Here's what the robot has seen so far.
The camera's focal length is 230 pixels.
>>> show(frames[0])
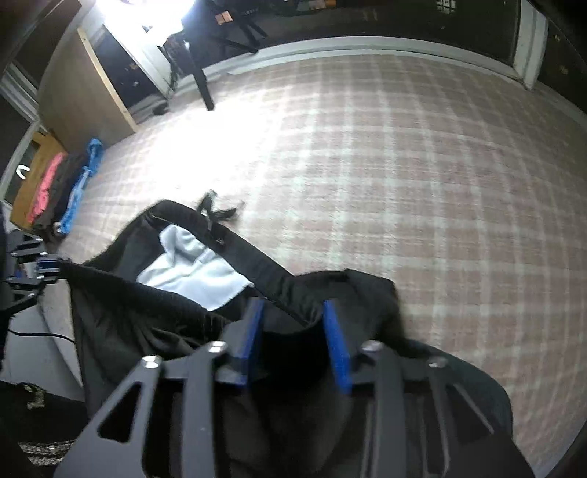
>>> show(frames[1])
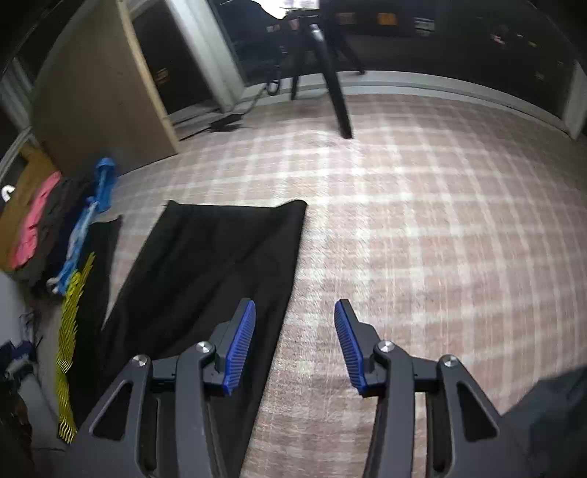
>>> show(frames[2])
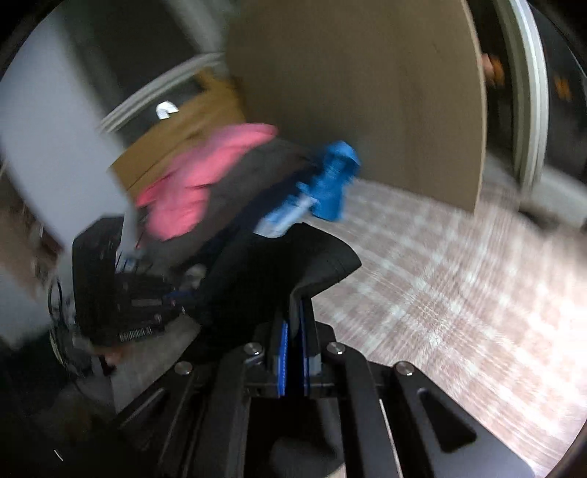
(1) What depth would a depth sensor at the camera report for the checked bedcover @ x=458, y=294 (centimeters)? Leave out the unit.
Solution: 18.7
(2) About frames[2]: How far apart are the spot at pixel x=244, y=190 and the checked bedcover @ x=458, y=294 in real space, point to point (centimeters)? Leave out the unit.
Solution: 28.8
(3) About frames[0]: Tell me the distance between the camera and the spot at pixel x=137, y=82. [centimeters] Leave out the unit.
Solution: 41.8
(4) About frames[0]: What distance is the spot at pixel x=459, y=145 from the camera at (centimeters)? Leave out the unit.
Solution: 18.0
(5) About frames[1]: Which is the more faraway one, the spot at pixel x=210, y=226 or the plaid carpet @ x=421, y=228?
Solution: spot at pixel x=210, y=226
